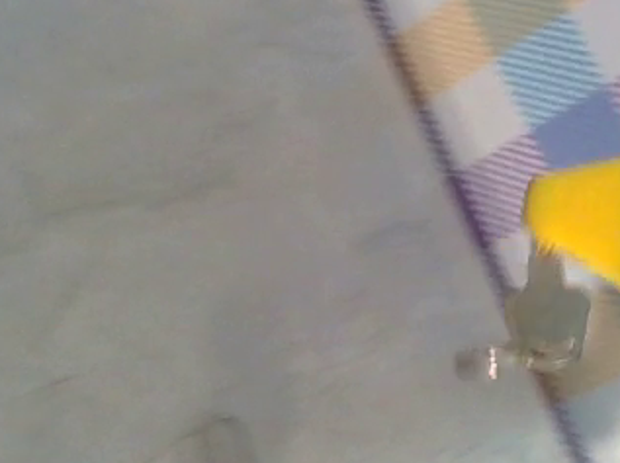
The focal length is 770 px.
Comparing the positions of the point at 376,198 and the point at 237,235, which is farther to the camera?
the point at 376,198

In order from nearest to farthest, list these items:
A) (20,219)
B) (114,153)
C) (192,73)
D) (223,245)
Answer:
(20,219), (114,153), (223,245), (192,73)

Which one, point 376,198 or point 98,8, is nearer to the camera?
point 98,8

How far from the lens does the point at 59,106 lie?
1.333ft

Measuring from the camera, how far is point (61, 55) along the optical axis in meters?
0.42

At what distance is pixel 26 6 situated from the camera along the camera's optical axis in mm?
423

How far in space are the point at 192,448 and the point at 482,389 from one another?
311 mm

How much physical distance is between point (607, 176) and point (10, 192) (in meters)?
0.27

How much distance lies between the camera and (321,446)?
42.9cm

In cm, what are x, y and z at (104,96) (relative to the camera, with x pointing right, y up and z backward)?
(-11.2, 7.4, -43.4)

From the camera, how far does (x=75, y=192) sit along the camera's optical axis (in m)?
0.39

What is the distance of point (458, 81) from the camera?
828mm

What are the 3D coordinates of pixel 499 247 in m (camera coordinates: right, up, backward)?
(0.200, -0.017, -0.798)

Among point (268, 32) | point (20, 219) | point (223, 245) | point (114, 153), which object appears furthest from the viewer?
point (268, 32)

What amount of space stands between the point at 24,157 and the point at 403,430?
28.5 cm

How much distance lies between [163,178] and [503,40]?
1.608 feet

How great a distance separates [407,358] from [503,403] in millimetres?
129

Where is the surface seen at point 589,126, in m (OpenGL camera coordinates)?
(0.276, 0.104, -0.743)

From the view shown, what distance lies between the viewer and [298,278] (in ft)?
1.60

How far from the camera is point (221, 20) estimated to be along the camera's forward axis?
57.0cm

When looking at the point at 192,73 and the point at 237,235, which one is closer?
the point at 237,235

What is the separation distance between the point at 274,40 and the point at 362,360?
0.885ft

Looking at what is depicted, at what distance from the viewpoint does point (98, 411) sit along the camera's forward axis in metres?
0.34
